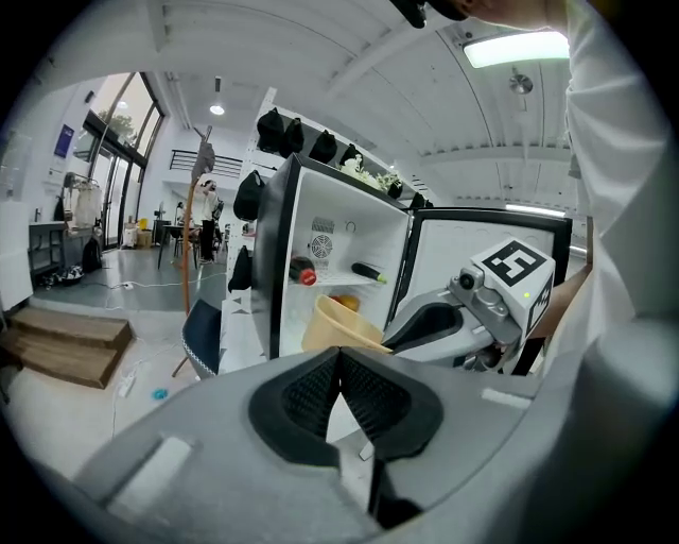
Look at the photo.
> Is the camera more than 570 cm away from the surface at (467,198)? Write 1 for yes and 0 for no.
0
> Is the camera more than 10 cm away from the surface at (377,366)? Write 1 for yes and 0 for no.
0
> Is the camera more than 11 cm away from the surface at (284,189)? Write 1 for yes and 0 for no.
1
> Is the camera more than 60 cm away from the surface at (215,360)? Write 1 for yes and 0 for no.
0
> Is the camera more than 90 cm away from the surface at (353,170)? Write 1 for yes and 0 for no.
0
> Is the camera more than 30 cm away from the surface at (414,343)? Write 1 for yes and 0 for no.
0
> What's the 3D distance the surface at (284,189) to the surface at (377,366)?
Roughly 29.6 cm
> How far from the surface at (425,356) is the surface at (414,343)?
Roughly 1.7 cm
